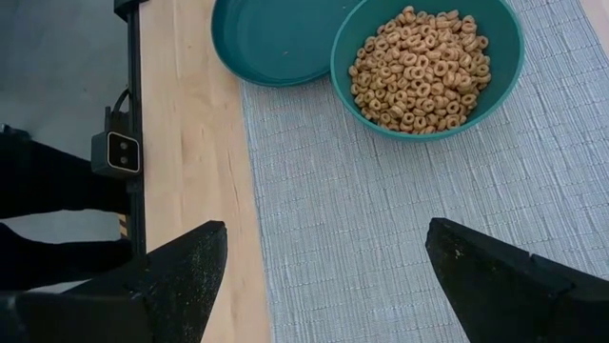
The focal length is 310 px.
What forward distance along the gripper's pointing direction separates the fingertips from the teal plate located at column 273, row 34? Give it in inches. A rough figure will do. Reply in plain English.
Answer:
The along-axis distance from the fingertips to the teal plate works out to 13 inches.
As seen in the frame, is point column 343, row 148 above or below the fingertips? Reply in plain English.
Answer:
Point column 343, row 148 appears above the fingertips in the frame.
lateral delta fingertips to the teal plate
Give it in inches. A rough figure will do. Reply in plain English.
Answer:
The left/right displacement of the teal plate relative to the tool tip is 2 inches left.
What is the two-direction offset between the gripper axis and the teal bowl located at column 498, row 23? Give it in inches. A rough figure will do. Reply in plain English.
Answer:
The alignment correction needed for the teal bowl located at column 498, row 23 in gripper coordinates is 6 inches right and 3 inches up.
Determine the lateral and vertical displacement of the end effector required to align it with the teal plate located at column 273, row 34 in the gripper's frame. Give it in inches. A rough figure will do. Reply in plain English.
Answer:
The in-plane displacement from the gripper axis to the teal plate located at column 273, row 34 amounts to 2 inches left and 3 inches up.
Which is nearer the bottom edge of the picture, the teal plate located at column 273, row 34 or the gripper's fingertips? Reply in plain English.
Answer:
The gripper's fingertips are nearer the bottom of the picture than the teal plate located at column 273, row 34.
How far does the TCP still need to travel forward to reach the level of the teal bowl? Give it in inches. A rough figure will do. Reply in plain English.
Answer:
The axial distance from the jaws to the teal bowl is 7 inches.
